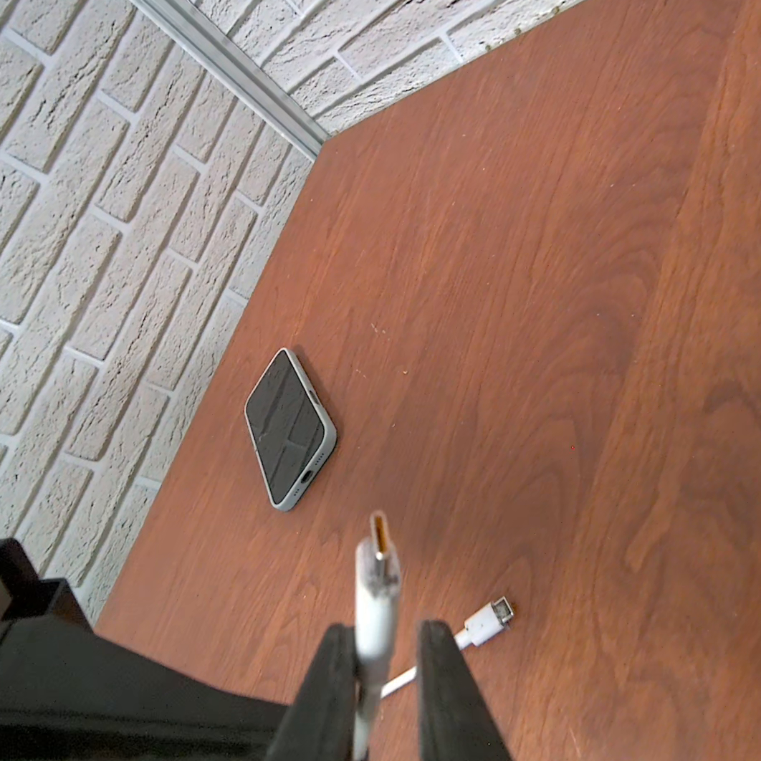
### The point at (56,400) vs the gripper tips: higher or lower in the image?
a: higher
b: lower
a

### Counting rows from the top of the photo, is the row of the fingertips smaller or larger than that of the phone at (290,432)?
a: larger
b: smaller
a

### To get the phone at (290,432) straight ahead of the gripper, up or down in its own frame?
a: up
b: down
b

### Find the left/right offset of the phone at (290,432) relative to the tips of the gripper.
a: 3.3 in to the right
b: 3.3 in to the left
b

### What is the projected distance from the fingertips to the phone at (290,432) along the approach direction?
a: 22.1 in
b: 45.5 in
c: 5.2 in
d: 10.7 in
d

